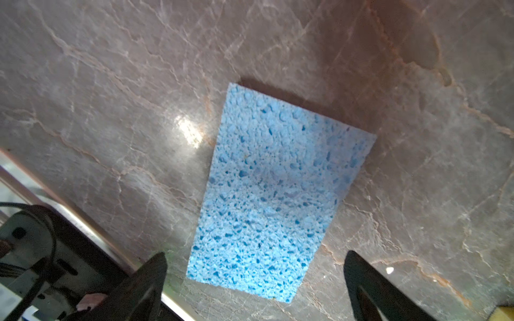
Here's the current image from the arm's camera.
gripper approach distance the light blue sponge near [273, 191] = 0.02 meters
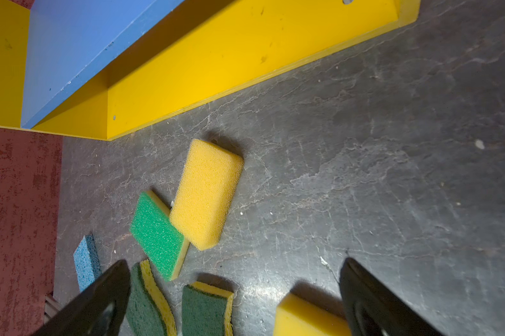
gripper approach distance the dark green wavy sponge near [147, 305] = 0.12 meters
